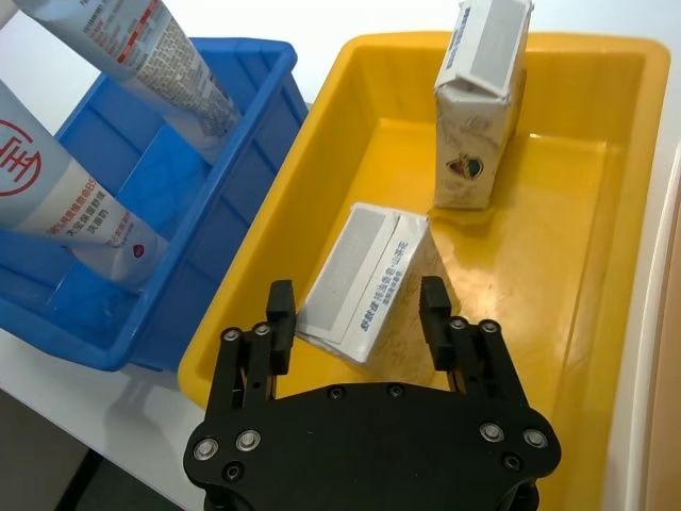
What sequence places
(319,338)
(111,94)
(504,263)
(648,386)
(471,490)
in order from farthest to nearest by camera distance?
1. (111,94)
2. (504,263)
3. (648,386)
4. (319,338)
5. (471,490)

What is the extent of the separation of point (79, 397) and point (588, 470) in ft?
1.067

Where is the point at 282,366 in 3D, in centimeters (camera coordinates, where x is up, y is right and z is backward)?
(-4.0, -2.1, -14.8)

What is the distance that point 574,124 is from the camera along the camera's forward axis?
0.876 feet

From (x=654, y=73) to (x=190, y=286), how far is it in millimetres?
283

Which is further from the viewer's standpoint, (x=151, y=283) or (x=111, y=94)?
(x=111, y=94)

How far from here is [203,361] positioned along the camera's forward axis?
8.15 inches

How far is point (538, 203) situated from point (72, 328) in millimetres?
317

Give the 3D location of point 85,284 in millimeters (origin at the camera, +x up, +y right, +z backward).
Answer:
(-26, -216, -349)

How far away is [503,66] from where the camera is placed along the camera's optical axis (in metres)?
0.179

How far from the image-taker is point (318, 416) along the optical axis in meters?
0.116

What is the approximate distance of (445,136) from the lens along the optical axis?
20.7cm

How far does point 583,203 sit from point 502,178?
0.052 meters

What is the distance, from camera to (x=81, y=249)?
0.263m

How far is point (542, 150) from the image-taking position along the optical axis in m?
0.283

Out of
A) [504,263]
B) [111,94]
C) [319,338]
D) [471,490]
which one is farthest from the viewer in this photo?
[111,94]

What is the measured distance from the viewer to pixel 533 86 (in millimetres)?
256

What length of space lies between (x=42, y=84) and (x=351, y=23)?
420 mm

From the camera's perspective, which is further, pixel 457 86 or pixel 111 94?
pixel 111 94

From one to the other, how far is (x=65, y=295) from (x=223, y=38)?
24.9 cm

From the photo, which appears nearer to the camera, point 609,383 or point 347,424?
point 347,424

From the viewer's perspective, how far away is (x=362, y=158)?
0.320m

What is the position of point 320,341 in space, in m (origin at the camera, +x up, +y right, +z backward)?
(-0.034, -0.008, -0.163)
